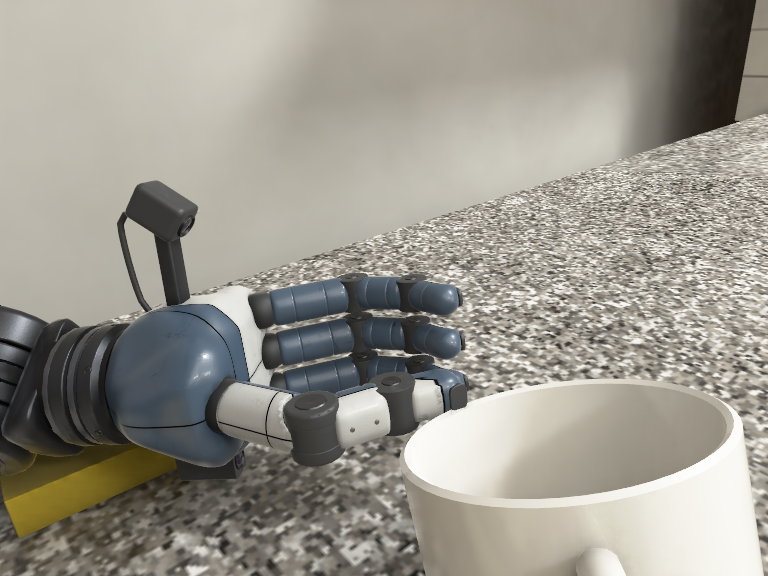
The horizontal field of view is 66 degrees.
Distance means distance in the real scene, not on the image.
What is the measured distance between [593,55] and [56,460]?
4.517ft

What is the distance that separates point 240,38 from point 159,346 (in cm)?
68.9

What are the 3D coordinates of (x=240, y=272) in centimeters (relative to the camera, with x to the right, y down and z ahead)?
(-22.6, -2.4, 93.4)

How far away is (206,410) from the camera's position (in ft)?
0.82

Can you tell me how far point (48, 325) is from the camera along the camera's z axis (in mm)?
304

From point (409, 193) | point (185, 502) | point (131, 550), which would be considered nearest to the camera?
point (131, 550)

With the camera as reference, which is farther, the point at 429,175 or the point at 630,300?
the point at 429,175

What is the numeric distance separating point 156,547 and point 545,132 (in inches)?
48.41

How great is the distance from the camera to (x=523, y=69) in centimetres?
122.1

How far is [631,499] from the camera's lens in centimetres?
14.6

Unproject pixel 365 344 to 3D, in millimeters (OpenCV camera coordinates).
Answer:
(-10, 30, 320)

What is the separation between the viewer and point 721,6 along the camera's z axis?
1673 mm

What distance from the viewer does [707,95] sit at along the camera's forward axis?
5.810 feet

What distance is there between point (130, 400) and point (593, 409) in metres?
0.19

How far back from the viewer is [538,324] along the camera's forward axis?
49.0 centimetres

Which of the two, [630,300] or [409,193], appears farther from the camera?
[409,193]

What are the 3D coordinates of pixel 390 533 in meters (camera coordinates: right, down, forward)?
(0.003, 0.123, 0.297)

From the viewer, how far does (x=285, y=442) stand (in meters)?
0.23

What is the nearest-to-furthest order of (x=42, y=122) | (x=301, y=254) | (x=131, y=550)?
1. (x=131, y=550)
2. (x=42, y=122)
3. (x=301, y=254)

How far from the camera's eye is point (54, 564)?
11.42 inches

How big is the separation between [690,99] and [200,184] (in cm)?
148.5

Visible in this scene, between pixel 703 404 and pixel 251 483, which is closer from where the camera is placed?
pixel 703 404

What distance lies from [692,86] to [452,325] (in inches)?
62.08
